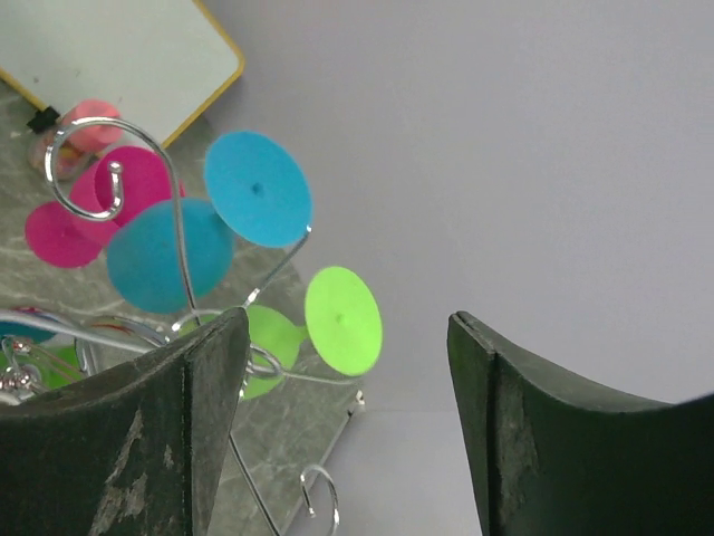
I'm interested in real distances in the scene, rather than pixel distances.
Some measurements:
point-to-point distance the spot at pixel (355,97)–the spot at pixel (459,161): 6.0 in
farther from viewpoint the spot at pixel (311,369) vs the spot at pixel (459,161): The spot at pixel (311,369)
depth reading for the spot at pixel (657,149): 17.0 in
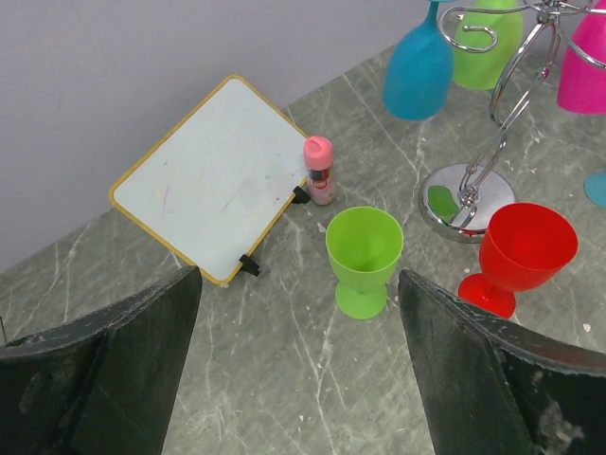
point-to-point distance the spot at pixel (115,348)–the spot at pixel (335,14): 29.7 in
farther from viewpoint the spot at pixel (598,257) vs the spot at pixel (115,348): The spot at pixel (598,257)
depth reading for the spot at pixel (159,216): 20.9 in
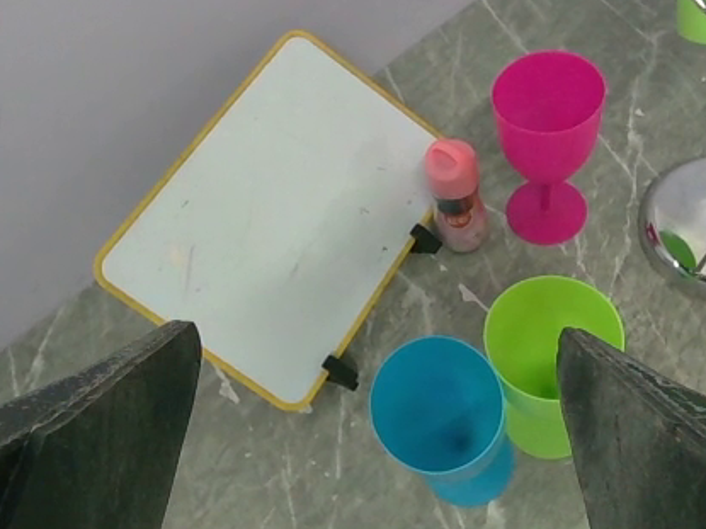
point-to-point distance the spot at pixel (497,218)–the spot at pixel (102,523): 22.4 in
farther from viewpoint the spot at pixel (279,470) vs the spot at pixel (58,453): The spot at pixel (279,470)
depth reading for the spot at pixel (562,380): 5.6 in
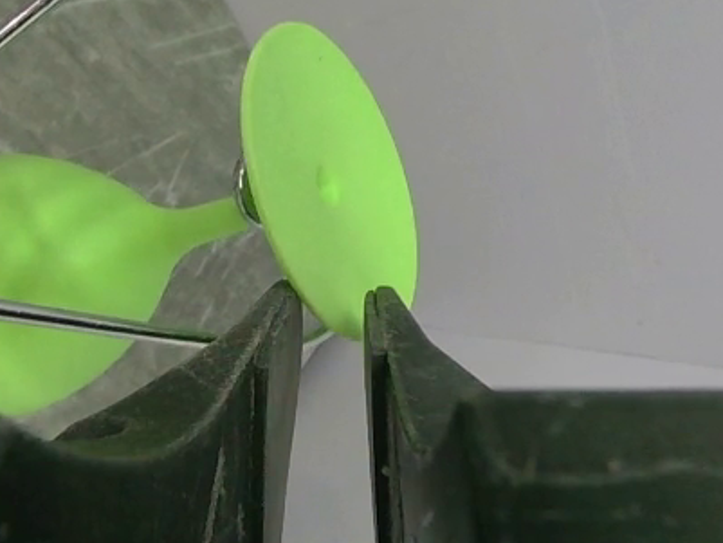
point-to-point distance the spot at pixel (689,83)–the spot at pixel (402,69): 8.0 in
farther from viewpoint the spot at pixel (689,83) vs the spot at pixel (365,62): The spot at pixel (365,62)
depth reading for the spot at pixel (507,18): 17.9 in
